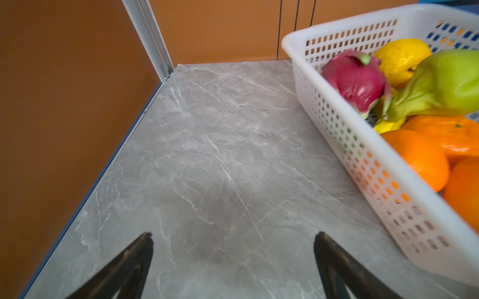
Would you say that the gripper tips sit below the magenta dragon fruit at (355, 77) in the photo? yes
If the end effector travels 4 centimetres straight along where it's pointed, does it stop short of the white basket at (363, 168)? yes
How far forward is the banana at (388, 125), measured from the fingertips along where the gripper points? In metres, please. around 0.154 metres
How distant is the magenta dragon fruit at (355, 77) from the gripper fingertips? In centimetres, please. around 25.9 centimetres
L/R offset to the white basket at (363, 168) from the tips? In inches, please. right by 5.7 inches
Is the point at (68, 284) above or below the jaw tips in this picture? below
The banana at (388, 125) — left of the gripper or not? no
